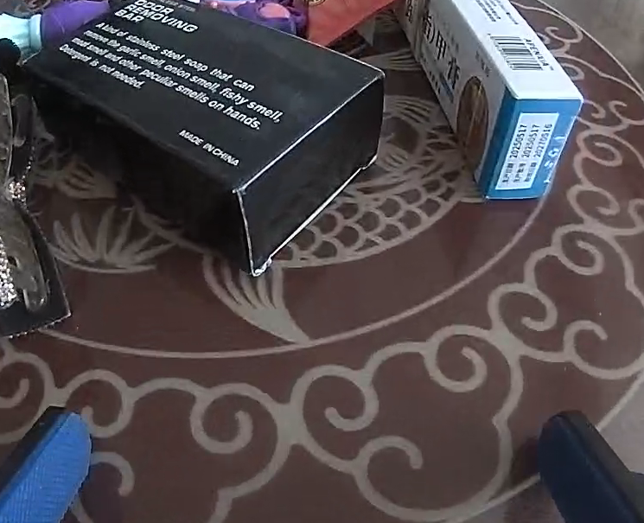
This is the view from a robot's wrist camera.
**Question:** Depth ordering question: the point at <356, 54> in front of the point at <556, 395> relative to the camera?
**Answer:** no

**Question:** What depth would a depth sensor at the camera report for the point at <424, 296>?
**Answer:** 0.137 meters

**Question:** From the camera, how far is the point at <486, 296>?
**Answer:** 0.137 meters

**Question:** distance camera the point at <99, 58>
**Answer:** 0.143 meters

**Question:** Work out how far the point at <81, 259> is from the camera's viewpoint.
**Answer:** 0.142 meters

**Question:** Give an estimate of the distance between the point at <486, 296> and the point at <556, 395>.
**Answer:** 0.033 meters

